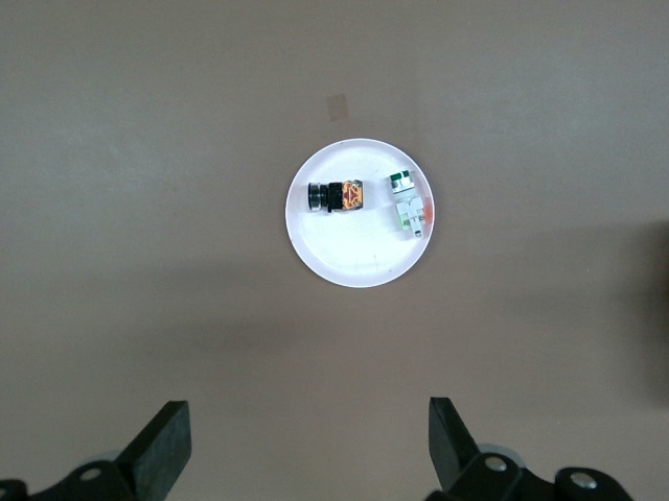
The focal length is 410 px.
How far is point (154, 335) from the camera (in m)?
0.558
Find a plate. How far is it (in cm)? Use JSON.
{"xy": [361, 247], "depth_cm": 52.0}
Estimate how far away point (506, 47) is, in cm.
47.4
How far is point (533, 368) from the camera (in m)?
0.534
